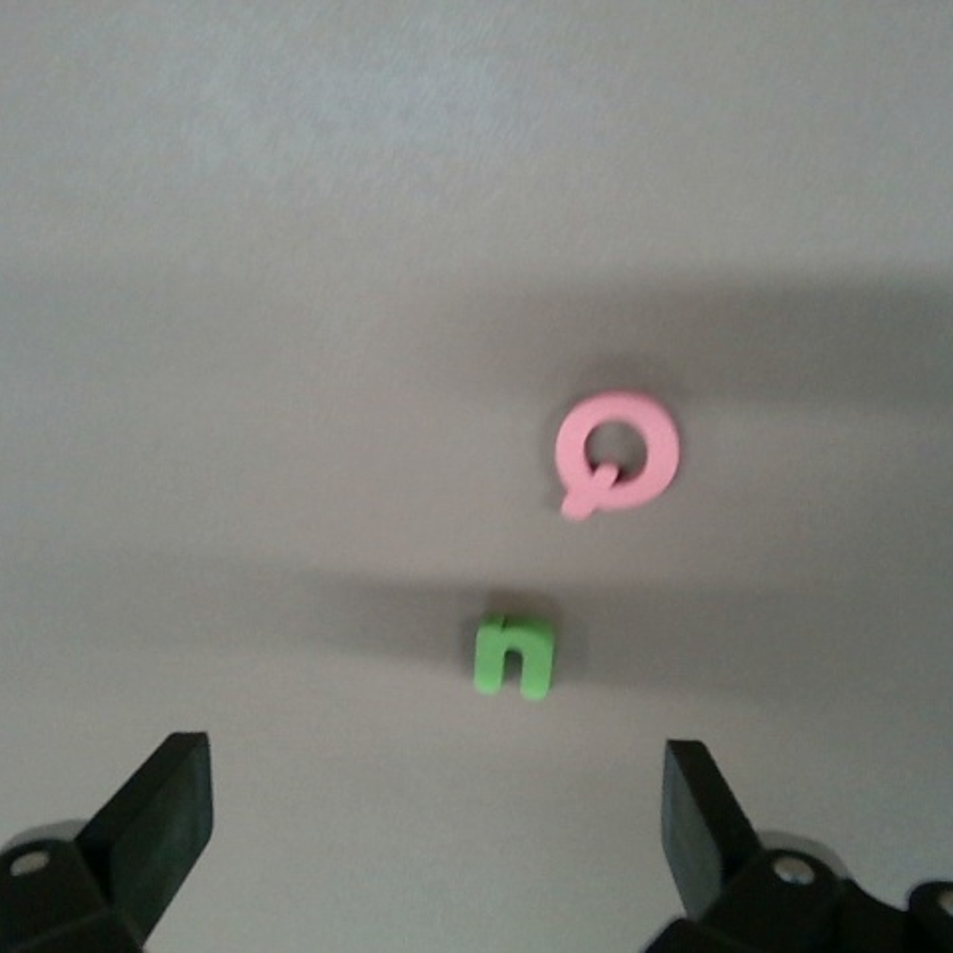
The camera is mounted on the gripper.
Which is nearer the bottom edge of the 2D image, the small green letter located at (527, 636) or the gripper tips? the gripper tips
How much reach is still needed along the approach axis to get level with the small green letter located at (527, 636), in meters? 0.066 m
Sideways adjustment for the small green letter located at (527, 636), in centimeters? 2.2 cm to the right
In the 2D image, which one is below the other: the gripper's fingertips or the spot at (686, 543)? the gripper's fingertips
